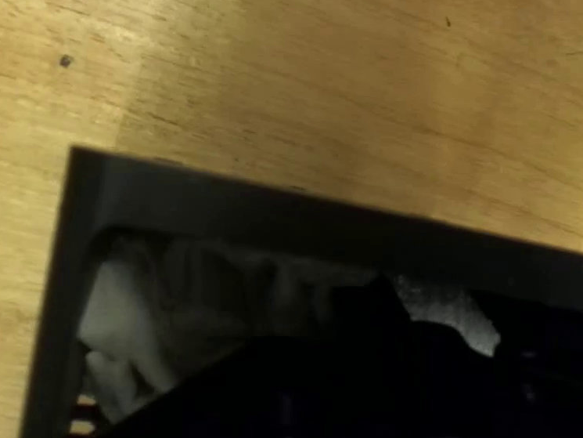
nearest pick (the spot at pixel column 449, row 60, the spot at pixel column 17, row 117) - the spot at pixel column 17, row 117
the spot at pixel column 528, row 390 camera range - 10.9 centimeters
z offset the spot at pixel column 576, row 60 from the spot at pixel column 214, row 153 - 3.5 centimeters
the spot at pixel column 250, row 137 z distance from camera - 22.2 centimeters
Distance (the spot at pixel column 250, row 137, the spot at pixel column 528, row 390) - 14.3 centimeters
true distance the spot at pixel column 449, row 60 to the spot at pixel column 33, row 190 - 17.0 centimeters
